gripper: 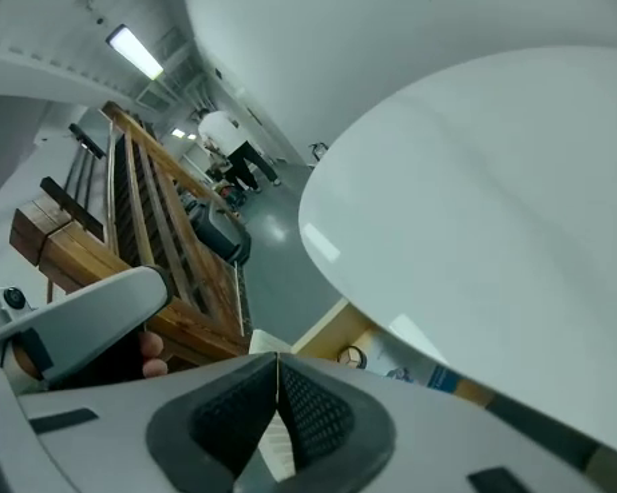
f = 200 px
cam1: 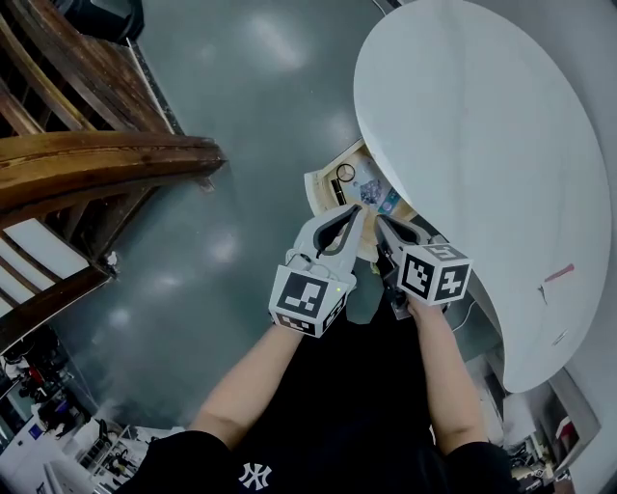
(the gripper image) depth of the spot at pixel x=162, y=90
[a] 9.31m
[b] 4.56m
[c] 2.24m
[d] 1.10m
c
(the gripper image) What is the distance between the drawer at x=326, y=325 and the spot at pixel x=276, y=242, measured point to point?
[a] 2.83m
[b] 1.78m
b
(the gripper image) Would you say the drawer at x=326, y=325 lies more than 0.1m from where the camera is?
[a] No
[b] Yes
b
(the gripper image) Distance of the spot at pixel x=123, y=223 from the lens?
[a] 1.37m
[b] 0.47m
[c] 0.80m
c
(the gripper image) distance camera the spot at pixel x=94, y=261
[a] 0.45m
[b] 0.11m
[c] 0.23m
a
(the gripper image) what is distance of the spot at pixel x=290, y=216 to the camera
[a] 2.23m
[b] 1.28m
a
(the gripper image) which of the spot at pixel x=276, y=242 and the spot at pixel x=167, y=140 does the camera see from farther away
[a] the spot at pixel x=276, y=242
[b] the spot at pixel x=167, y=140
b
